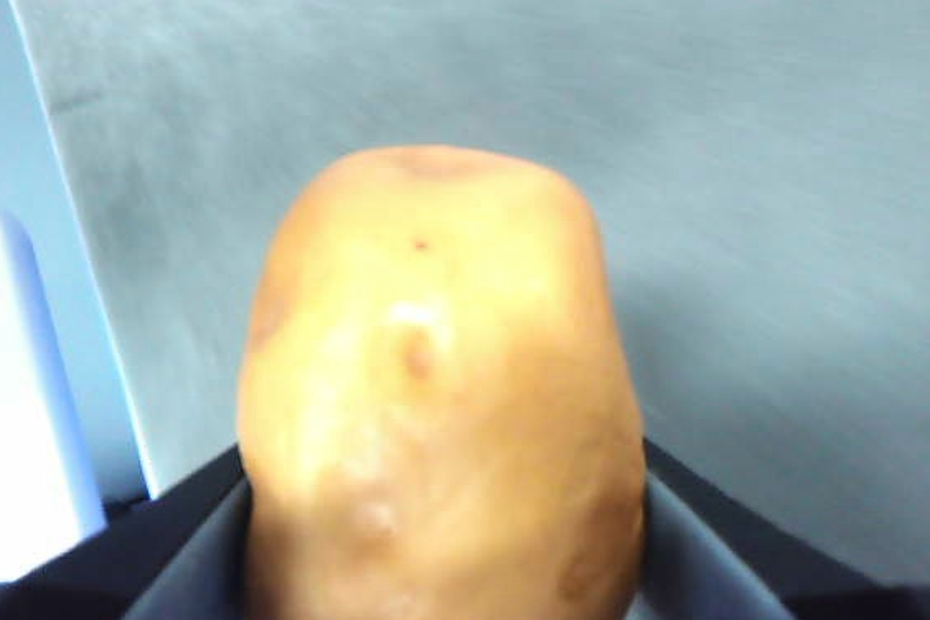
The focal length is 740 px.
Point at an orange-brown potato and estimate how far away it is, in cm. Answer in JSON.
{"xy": [444, 432], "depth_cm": 9.8}
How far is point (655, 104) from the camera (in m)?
0.272
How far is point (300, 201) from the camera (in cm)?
12.1
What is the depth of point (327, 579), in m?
0.103
